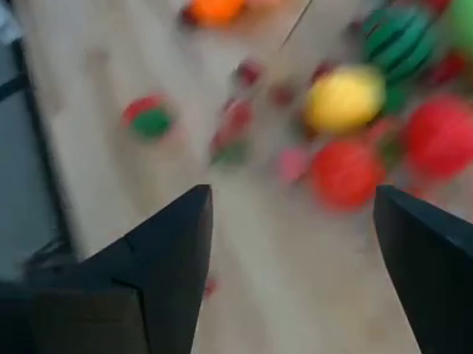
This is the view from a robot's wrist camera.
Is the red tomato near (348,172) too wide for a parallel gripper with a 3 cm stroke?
Yes
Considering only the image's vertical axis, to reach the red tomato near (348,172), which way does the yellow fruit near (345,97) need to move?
down
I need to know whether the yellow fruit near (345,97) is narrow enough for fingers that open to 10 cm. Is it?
Yes
